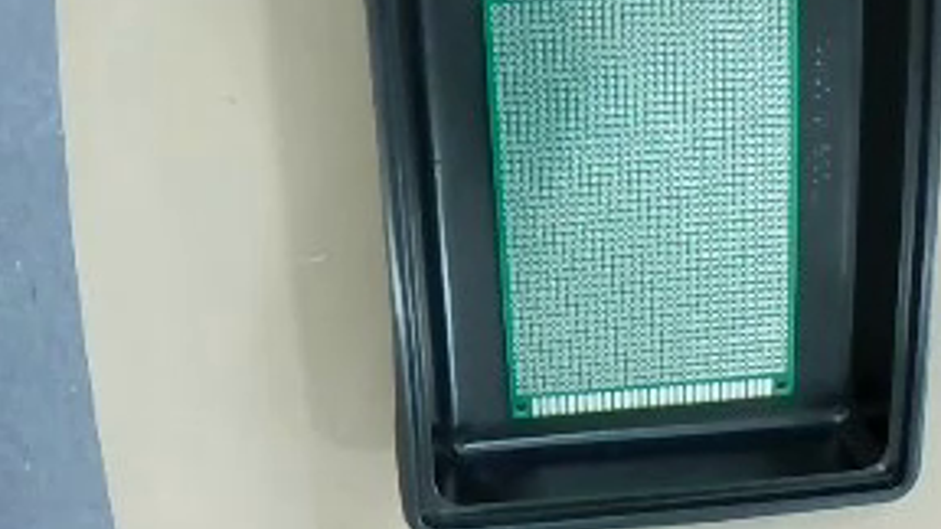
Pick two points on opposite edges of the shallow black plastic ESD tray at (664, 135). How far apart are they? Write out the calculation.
Real size ≈ 13.4 cm
Edge pixels: (383, 158), (940, 114)
Apparent size = √((940 − 383)² + (158 − 114)²) = 559 px
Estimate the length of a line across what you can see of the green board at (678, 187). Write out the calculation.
Real size ≈ 7.9 cm
Edge pixels: (496, 198), (796, 181)
Apparent size = √((796 − 496)² + (198 − 181)²) = 300 px
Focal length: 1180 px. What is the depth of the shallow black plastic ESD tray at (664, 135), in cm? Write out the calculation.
Depth = focal length × real size ÷ apparent size = 1180 × 13.4 ÷ 559 = 28.3 cm
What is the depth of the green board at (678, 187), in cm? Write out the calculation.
Depth = focal length × real size ÷ apparent size = 1180 × 7.9 ÷ 300 = 31.1 cm
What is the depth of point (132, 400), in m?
0.317
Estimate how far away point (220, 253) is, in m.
0.303
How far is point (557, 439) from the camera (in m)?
0.323
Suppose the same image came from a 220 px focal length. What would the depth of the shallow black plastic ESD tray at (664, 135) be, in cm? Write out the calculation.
Depth = focal length × real size ÷ apparent size = 220 × 13.4 ÷ 559 = 5.3 cm
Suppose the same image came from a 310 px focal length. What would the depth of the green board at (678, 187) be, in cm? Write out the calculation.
Depth = focal length × real size ÷ apparent size = 310 × 7.9 ÷ 300 = 8.2 cm
